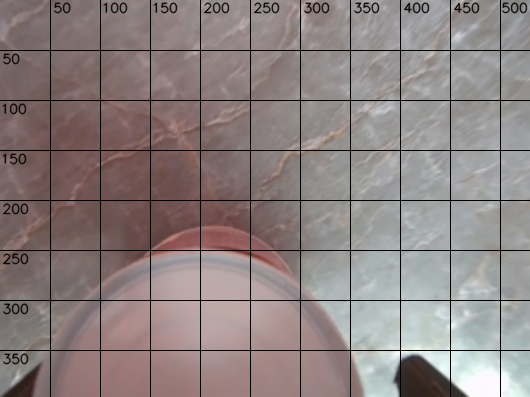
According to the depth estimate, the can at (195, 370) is 3.1in from the camera.
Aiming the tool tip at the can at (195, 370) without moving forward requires 0.3in left and 0.7in up.
